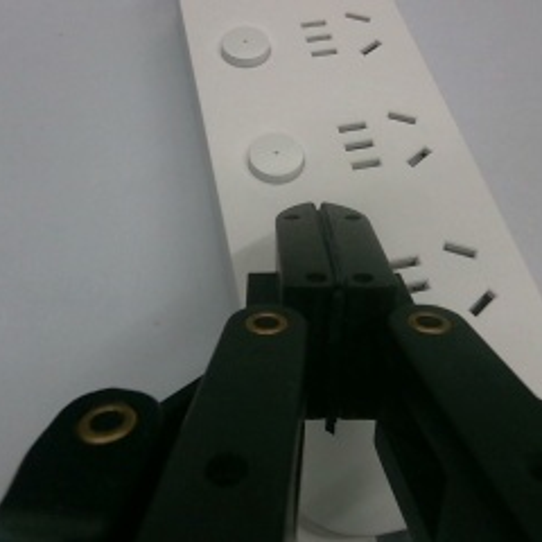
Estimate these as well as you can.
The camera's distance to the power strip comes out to 13.0 centimetres.
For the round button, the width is 1.5 centimetres.
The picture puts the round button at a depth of 12.8 centimetres.
